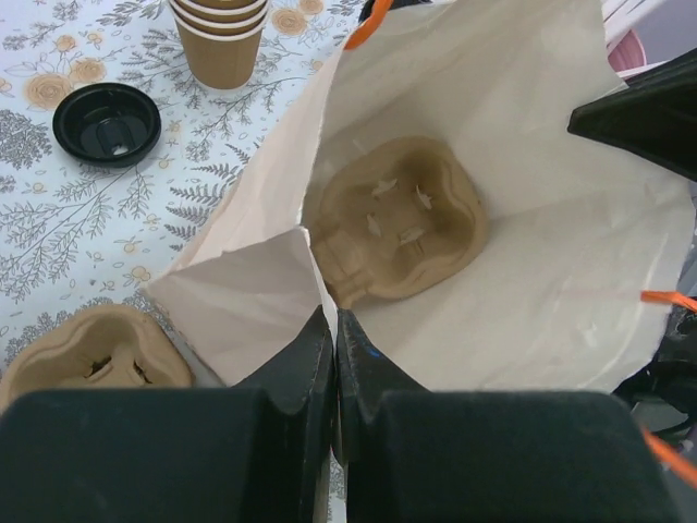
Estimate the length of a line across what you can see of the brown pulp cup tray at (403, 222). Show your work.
True size ≈ 10.1 cm
Edge pixels: (360, 158), (426, 288)
Size in the image = √((426 − 360)² + (288 − 158)²) = 146 px
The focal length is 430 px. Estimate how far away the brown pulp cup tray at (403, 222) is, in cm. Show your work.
Distance from the camera = focal length × true size / size in the image = 430 × 10.1 / 146 = 29.7 cm
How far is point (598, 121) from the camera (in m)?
0.197
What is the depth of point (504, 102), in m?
0.238
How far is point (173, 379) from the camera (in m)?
0.296
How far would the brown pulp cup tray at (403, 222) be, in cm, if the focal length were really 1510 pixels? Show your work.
Distance from the camera = focal length × true size / size in the image = 1510 × 10.1 / 146 = 104.5 cm
